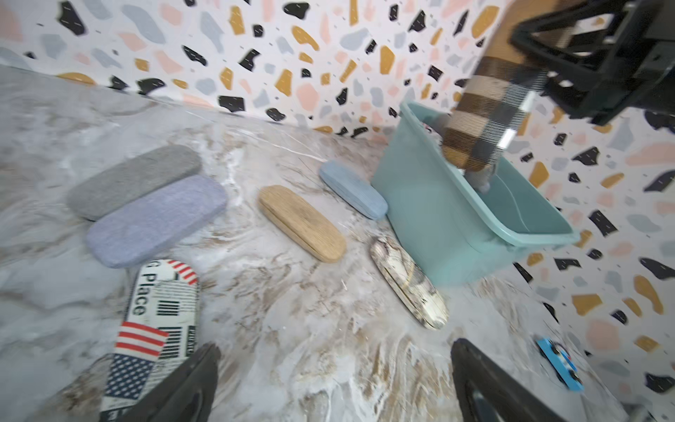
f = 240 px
Input: If you cut the photo in half but wanted to keep the plaid case @ <505, 84>, which half would you throw away, left or right?
Output: left
Input: Swinging the camera to the right, is the teal storage box @ <465, 232> lost from view earlier or later than the middle of the current shot?
Output: later
Input: Which side should I shove the plaid case @ <505, 84> from, right or left, so it slides out of the frame across the more distant side edge?
Output: right
